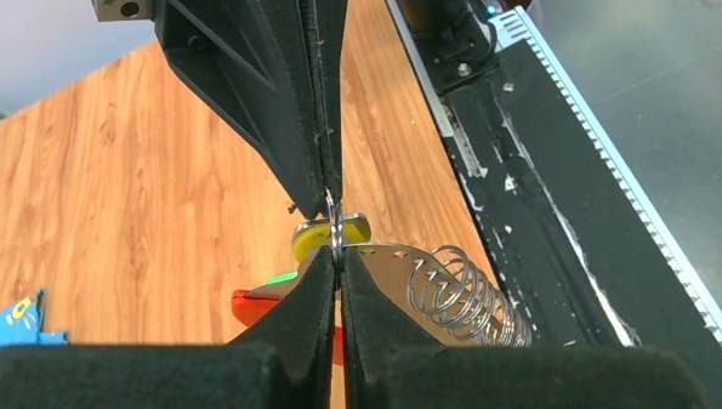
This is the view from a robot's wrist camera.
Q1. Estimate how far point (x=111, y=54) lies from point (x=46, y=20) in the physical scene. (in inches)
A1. 4.3 in

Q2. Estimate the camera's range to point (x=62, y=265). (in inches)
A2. 25.0 in

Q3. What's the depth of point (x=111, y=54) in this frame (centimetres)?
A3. 87.7 cm

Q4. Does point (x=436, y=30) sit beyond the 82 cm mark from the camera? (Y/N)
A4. N

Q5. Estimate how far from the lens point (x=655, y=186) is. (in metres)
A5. 0.423 m

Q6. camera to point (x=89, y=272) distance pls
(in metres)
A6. 0.612 m

